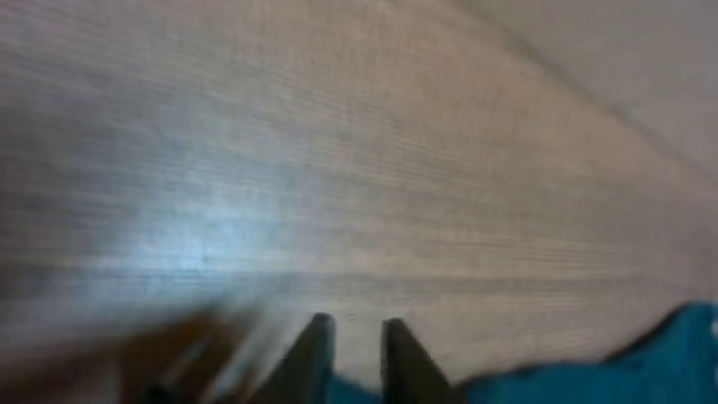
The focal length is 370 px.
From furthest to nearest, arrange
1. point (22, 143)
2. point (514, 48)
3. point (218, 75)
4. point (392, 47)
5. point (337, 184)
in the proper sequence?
1. point (514, 48)
2. point (392, 47)
3. point (337, 184)
4. point (218, 75)
5. point (22, 143)

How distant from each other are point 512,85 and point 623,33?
0.091 meters

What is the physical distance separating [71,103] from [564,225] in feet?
0.937

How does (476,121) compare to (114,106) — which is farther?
(476,121)

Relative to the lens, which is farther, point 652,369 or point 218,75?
point 652,369

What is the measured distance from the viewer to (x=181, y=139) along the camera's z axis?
0.120 m

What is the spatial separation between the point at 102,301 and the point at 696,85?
0.451m

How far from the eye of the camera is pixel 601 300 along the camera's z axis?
11.18 inches

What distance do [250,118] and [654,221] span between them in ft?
1.405

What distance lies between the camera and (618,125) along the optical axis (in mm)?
352

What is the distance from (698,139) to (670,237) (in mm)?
128

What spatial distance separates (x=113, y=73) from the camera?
4.36 inches

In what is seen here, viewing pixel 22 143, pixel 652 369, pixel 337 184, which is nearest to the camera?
pixel 22 143

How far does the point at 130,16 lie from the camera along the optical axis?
11.5 cm

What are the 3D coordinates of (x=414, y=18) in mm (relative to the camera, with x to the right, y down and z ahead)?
(29, -99, 196)

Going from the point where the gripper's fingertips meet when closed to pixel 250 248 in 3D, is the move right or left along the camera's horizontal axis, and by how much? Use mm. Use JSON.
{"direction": "left", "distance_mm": 38}

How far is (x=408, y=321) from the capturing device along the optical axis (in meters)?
0.166

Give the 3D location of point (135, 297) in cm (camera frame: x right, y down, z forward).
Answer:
(-6.6, 2.8, 10.7)

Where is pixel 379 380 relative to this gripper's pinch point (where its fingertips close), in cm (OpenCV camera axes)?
(0.9, 4.1, 5.7)

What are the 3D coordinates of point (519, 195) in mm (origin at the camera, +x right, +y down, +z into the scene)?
(102, -5, 233)

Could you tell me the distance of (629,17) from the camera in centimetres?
23.6

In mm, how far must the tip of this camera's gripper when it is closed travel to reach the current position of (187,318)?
57

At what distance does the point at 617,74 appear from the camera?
0.303m

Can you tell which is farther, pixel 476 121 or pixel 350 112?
pixel 476 121

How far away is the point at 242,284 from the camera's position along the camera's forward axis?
125 mm

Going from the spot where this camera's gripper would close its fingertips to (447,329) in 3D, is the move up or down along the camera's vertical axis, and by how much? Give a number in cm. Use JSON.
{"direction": "down", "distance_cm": 2.9}

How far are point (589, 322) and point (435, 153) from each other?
189mm
